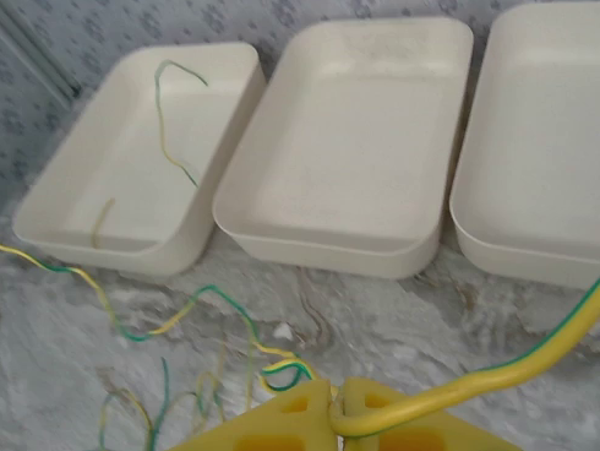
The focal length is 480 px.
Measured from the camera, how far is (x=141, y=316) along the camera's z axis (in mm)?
591

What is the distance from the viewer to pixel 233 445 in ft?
0.228

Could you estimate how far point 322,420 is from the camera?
7.5cm

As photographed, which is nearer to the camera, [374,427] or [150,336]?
[374,427]

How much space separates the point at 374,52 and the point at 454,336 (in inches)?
16.98

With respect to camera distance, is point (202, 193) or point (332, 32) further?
point (332, 32)

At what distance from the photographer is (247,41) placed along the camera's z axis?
29.73 inches

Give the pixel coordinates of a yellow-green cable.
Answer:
[551, 347]

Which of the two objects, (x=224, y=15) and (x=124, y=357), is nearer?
(x=124, y=357)

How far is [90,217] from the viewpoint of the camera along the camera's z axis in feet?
2.330

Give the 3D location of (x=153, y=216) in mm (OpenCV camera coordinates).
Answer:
(-201, -13, 674)

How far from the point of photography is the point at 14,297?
671 millimetres

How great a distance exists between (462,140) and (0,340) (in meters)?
0.630

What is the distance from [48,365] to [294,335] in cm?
30.9

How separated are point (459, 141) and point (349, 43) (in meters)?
0.255

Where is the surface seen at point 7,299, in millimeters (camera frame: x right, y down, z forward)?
(-395, 101, 671)

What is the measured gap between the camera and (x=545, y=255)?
1.322 feet

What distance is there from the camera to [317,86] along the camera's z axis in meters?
0.721
